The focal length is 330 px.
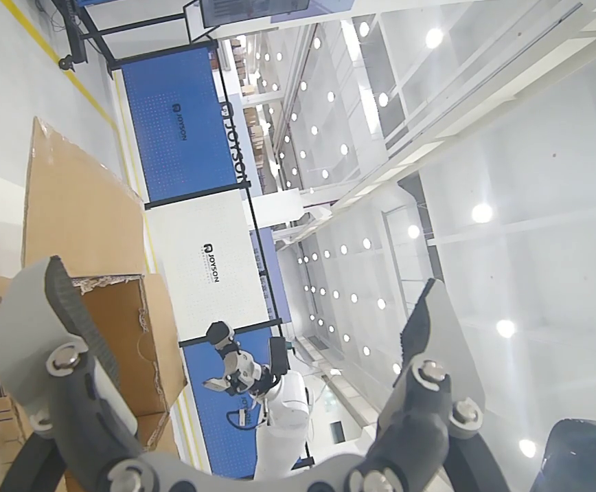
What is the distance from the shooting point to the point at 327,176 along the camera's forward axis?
660.4cm

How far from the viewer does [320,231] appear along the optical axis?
7.239 metres

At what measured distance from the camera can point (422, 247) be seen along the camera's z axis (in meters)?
5.259

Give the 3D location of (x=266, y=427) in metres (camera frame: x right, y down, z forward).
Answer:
(-0.065, 0.387, 0.673)

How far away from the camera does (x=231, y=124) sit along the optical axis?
3.313 m

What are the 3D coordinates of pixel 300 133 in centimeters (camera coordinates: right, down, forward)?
(3.9, -220.6, 664.3)

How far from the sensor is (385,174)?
511.7 cm

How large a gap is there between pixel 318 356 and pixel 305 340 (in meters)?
0.430

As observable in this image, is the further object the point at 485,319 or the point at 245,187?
the point at 485,319

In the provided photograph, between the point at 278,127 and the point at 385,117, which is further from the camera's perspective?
the point at 278,127

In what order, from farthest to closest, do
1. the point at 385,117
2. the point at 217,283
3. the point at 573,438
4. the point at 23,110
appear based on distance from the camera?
the point at 385,117, the point at 217,283, the point at 23,110, the point at 573,438

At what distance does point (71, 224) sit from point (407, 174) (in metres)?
5.436

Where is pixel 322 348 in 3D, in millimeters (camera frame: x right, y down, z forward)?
(520, 2180, 6963)

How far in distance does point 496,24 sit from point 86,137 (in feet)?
14.260

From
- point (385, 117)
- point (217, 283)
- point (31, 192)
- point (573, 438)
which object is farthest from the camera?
point (385, 117)

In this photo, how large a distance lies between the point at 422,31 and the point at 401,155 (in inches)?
59.96

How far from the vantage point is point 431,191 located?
196.62 inches

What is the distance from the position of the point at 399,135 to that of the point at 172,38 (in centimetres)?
335.0

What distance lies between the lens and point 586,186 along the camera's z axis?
3.621 metres

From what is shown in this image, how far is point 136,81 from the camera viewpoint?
3201 millimetres

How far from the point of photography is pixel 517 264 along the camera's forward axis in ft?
13.738

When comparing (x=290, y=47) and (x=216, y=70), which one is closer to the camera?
(x=216, y=70)

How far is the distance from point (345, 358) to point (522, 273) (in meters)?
3.822
